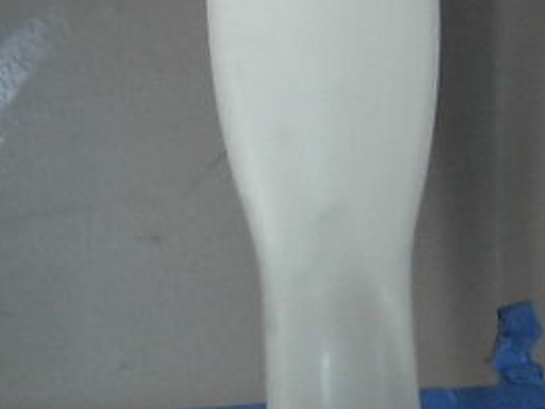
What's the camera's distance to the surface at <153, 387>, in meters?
0.291 m

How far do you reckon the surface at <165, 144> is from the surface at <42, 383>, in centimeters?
8.1 cm

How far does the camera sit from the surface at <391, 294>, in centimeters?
15.7 cm

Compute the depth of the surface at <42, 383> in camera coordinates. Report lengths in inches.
11.4 in

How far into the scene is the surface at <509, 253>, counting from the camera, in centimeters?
28.9 cm

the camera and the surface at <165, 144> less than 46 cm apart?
yes

